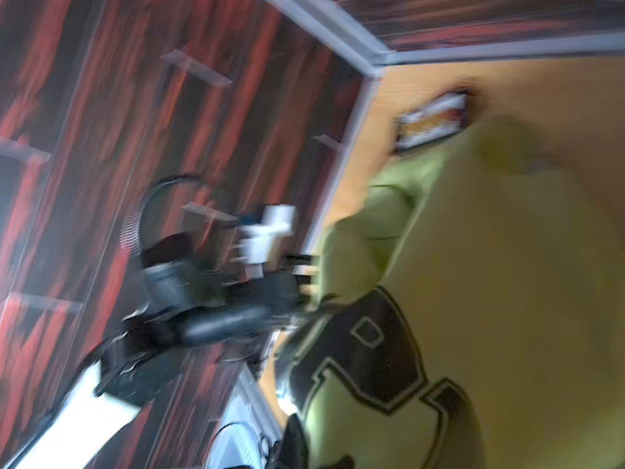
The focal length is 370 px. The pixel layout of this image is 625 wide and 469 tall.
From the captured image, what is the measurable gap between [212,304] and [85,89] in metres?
0.419

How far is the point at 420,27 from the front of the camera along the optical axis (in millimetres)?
628

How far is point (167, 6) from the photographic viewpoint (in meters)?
0.595

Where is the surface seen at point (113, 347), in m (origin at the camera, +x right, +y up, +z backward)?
(-0.216, -0.113, -0.398)

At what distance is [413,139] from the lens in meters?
0.608

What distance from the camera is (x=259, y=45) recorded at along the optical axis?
0.690 metres

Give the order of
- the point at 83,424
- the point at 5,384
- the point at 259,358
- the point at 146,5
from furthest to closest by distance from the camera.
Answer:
the point at 259,358 > the point at 5,384 > the point at 146,5 > the point at 83,424

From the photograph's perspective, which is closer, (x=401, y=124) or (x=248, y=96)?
(x=401, y=124)

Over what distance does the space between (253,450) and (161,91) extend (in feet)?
2.260

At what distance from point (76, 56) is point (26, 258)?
0.320m

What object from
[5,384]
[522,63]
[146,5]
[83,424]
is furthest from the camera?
[5,384]

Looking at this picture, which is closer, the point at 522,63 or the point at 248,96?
the point at 522,63

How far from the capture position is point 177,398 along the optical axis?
83.9 centimetres

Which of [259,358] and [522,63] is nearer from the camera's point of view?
[522,63]

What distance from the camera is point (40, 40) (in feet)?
1.726

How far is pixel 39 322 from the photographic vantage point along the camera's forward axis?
646 millimetres

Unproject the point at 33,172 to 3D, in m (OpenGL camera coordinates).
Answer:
(-0.443, 0.092, -0.573)

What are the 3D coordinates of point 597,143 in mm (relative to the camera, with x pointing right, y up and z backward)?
(317, 95, -412)

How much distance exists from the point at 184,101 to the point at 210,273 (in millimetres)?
388

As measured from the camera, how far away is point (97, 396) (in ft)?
1.247

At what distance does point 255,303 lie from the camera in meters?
0.402

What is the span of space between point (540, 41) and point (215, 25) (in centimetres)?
51.3

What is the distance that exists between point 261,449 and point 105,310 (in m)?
0.402
